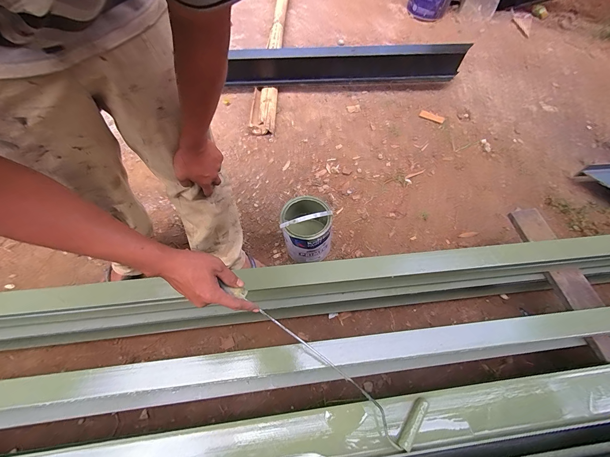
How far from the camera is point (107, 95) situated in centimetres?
45.9

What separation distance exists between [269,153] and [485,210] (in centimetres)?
96.8

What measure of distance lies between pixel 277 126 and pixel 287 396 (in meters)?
1.14

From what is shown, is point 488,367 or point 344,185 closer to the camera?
point 488,367

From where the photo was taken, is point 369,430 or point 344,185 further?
point 344,185

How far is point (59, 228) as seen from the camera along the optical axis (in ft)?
1.16

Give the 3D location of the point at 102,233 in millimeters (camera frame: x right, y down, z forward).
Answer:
(-281, 7, 380)

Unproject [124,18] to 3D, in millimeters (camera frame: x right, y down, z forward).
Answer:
(-264, -306, 400)

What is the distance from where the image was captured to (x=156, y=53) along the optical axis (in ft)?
1.46

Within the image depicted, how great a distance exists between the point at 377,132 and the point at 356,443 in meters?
1.22

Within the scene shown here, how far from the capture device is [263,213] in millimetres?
1116

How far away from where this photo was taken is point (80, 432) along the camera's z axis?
2.465 ft

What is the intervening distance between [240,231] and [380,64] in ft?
3.90

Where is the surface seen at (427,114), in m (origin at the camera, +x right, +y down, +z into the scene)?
(0.626, -0.581, 1.401)

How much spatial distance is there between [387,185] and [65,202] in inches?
42.39

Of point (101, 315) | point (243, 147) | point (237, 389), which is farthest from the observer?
point (243, 147)

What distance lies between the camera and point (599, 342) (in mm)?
694

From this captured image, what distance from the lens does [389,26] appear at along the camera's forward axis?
5.996ft

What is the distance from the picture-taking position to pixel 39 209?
1.123 ft

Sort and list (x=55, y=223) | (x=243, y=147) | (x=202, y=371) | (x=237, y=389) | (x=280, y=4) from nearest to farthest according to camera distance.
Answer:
(x=55, y=223) < (x=202, y=371) < (x=237, y=389) < (x=243, y=147) < (x=280, y=4)

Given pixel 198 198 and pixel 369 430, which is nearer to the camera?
pixel 369 430

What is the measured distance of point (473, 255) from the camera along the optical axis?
69.2 centimetres

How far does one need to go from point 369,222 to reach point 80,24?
0.97 metres
